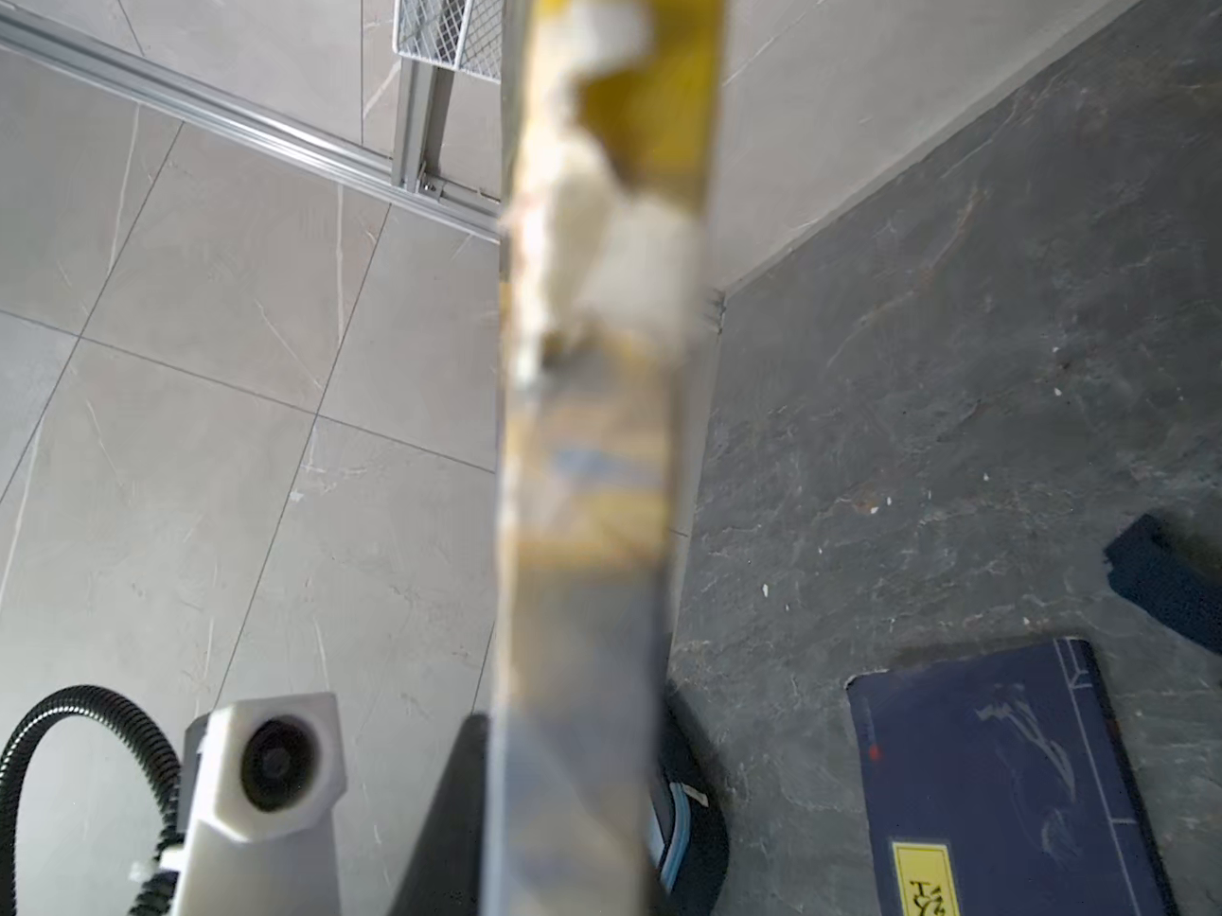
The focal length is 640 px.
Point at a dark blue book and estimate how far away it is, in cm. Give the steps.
Pixel: (1016, 857)
Edges: (871, 839), (1135, 791)
Span in the image = sqrt((1135 - 871)^2 + (839 - 791)^2) = 268 px
Real span ≈ 13.1 cm
Distance from the camera = focal length * real span / span in the image = 640 * 13.1 / 268 = 31.3 cm
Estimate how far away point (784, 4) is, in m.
0.467
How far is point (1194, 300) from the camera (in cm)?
29.7
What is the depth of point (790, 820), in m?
0.440
